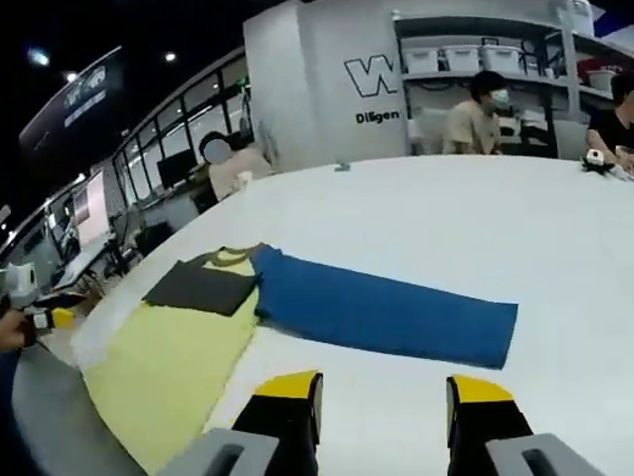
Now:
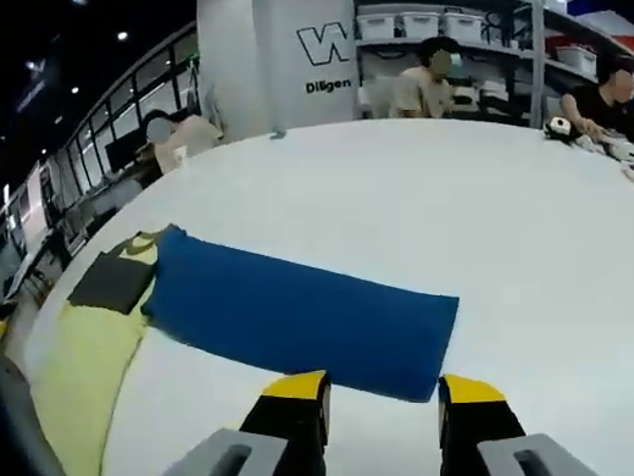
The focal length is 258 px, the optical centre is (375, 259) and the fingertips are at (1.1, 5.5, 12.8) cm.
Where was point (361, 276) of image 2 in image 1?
[435, 287]
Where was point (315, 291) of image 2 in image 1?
[404, 298]
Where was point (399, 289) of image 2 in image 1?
[468, 297]
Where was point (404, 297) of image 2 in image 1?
[472, 303]
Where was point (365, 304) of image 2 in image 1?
[445, 308]
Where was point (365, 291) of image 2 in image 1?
[441, 299]
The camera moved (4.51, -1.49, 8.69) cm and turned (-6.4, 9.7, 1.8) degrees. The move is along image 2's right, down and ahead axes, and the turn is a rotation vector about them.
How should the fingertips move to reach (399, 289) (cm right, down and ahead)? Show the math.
Match in image 1: (468, 297)
Lens distortion: too large to triangulate
Depth ≈ 21.7 cm
Right of the camera = (x − centre x) × depth / focal length = (399 − 375) × 21.7 / 258 = 2.0 cm
Down from the camera = (y − centre y) × depth / focal length = (289 − 259) × 21.7 / 258 = 2.5 cm
Offset = (right, down, depth) − fingertips = (2.0, 2.5, 21.7) − (1.1, 5.5, 12.8) = (0.9, -3.0, 8.9) cm
Would closing now pinch that exact spot? no
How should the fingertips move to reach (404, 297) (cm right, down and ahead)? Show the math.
Match in image 1: (472, 303)
Lens distortion: too large to triangulate
Depth ≈ 21.1 cm
Right of the camera = (x − centre x) × depth / focal length = (404 − 375) × 21.1 / 258 = 2.4 cm
Down from the camera = (y − centre y) × depth / focal length = (297 − 259) × 21.1 / 258 = 3.1 cm
Offset = (right, down, depth) − fingertips = (2.4, 3.1, 21.1) − (1.1, 5.5, 12.8) = (1.3, -2.4, 8.3) cm
Would closing now pinch that exact spot? no
